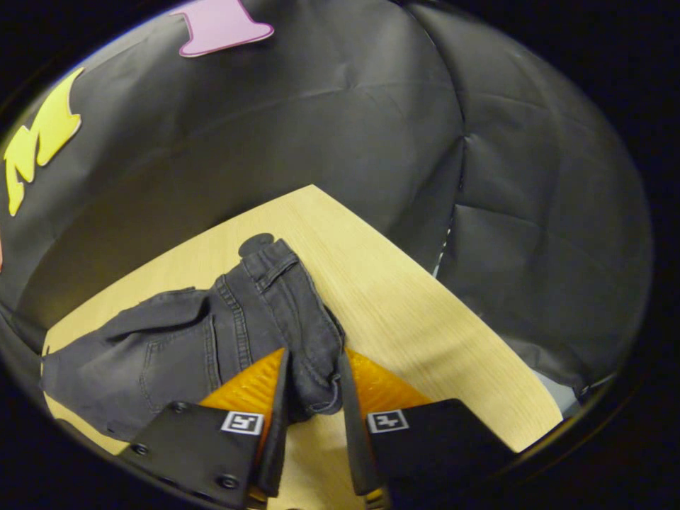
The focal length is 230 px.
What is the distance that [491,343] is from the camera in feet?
0.389

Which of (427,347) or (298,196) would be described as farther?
(298,196)

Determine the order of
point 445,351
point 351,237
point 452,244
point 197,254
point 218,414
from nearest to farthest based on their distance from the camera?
point 218,414 → point 445,351 → point 351,237 → point 197,254 → point 452,244

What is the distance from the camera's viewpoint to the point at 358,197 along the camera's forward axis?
17.91 inches

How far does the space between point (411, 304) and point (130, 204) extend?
0.457 meters

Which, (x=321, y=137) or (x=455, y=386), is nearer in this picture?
(x=455, y=386)

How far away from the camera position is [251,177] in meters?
0.368

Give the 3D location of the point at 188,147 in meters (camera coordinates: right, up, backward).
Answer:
(-0.240, 0.205, -0.269)

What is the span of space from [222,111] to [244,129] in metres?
0.055

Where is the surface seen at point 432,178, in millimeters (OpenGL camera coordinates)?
(218, 198, -468)

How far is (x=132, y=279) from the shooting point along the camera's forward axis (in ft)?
1.003

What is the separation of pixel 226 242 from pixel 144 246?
0.213 m

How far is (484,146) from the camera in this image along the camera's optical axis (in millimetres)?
396

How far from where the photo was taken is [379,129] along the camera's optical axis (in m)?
0.375

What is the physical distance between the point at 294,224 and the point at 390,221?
0.256 metres

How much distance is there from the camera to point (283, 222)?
321 millimetres

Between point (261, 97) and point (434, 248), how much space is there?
64.0 cm

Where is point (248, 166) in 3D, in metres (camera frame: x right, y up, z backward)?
(-0.156, 0.180, -0.351)

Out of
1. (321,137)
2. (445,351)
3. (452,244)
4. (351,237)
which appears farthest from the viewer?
(452,244)

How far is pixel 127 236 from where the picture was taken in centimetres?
29.1

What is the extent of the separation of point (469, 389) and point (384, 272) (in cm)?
13.3

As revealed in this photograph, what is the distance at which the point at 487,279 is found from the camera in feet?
2.029

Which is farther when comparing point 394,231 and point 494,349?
point 394,231
